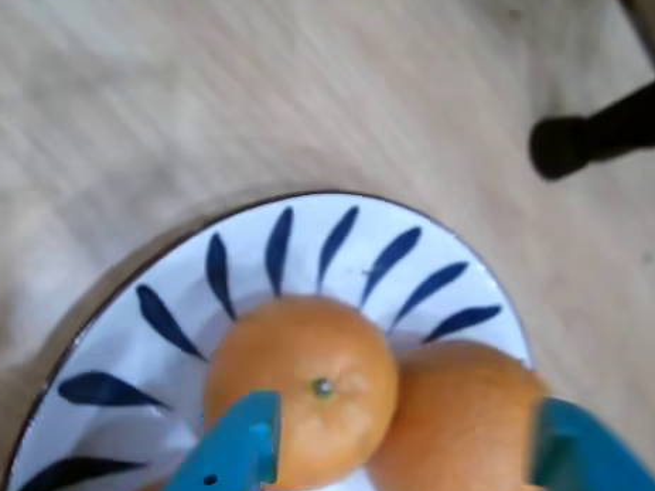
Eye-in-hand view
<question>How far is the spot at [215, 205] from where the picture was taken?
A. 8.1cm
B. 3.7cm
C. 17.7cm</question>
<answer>C.</answer>
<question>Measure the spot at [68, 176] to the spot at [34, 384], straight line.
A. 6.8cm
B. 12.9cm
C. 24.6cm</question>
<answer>A.</answer>
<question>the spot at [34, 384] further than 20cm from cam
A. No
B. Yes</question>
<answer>A.</answer>
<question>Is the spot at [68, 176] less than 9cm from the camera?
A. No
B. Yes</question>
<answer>A.</answer>
